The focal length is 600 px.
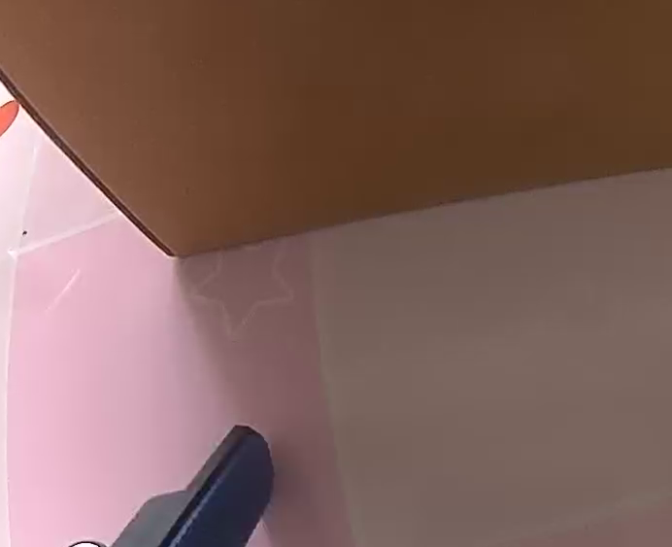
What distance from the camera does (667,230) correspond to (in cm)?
12.5

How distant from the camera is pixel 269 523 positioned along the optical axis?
12.5 centimetres

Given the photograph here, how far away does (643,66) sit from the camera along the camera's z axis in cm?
9.7

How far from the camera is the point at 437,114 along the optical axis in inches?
4.35

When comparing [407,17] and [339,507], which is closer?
[407,17]

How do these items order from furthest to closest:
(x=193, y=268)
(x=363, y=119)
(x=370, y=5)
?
(x=193, y=268) → (x=363, y=119) → (x=370, y=5)

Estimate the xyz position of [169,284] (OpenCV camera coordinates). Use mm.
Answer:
(-45, 3, 157)

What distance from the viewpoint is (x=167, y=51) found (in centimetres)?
9.1

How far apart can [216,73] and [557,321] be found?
0.087m

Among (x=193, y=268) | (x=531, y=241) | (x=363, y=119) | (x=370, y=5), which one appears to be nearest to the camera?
(x=370, y=5)

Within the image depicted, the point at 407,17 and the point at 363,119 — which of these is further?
the point at 363,119

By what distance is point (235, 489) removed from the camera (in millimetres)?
108

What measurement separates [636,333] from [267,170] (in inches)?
3.44

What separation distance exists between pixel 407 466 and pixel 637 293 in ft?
0.211

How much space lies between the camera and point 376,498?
121mm

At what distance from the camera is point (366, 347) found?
0.135m

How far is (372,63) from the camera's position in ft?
0.319

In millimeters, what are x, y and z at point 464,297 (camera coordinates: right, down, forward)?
(29, 6, 133)

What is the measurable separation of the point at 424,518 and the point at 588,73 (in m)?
0.094

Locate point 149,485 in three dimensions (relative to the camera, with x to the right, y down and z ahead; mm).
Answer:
(-48, 50, 136)

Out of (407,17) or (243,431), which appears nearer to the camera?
(407,17)

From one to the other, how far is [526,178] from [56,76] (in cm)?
10.3

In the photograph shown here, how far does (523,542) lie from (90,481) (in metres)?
0.107
